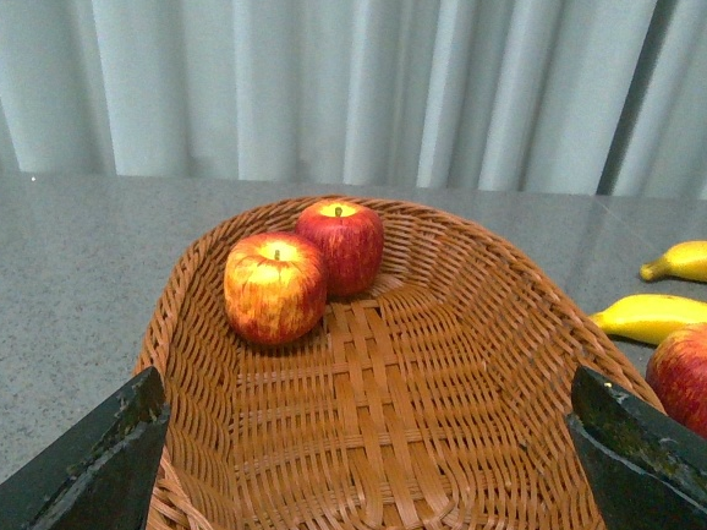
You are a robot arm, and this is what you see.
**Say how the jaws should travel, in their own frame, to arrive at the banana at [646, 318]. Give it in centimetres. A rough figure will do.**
right by 23 centimetres, down by 14 centimetres, forward by 21 centimetres

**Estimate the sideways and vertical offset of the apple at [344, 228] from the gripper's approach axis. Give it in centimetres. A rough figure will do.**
right by 1 centimetre, down by 8 centimetres

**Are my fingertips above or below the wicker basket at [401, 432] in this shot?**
above

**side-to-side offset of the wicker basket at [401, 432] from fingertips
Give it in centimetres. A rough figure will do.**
right by 4 centimetres

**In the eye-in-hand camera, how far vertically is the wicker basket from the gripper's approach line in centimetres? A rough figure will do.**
down by 14 centimetres

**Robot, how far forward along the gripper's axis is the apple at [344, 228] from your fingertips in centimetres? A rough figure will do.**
around 23 centimetres

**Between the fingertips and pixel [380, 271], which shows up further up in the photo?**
pixel [380, 271]

